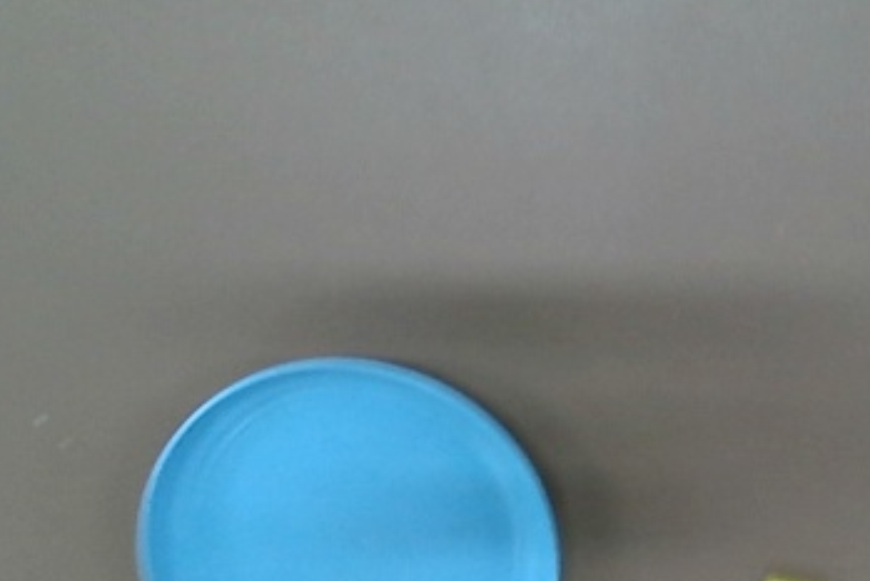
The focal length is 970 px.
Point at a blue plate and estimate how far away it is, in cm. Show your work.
Location: (350, 537)
Edges: (138, 553), (557, 553)
Apparent size = 557 - 138 = 419 px
Actual size ≈ 19.8 cm
Distance from the camera = focal length × actual size / apparent size = 970 × 19.8 / 419 = 45.8 cm
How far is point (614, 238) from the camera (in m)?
0.435
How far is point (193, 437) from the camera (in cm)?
44.5
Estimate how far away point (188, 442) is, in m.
0.445
